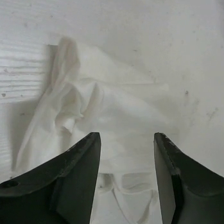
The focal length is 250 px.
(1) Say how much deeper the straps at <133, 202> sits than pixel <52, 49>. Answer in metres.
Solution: ~0.051 m.
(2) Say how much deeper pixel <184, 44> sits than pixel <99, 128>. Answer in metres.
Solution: ~0.153 m.
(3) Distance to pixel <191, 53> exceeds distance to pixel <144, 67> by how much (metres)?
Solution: ~0.078 m.
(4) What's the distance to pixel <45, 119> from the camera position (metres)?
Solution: ~0.213 m.
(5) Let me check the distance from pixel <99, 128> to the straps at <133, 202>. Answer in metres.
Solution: ~0.110 m.
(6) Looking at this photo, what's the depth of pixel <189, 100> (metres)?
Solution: ~0.370 m.
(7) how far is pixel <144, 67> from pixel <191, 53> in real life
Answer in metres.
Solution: ~0.122 m.
